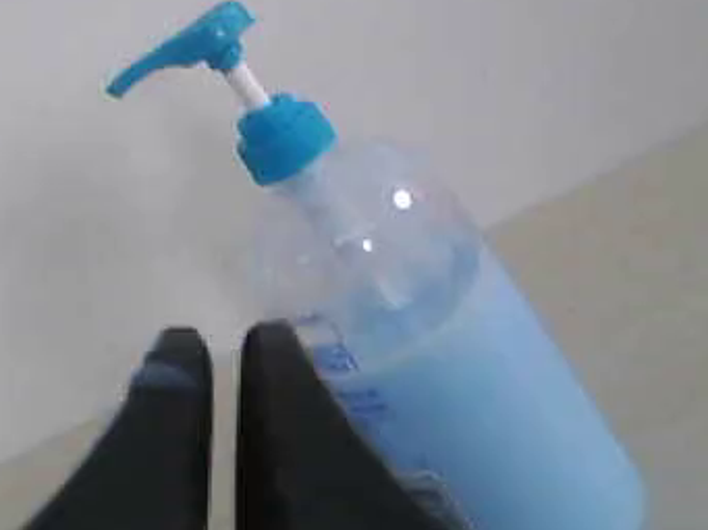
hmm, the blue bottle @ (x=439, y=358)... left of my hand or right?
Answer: Right
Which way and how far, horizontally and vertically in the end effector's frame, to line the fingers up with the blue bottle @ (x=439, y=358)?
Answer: Right 7.3cm / down 11.9cm
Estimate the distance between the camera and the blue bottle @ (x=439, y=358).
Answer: Around 33.9cm
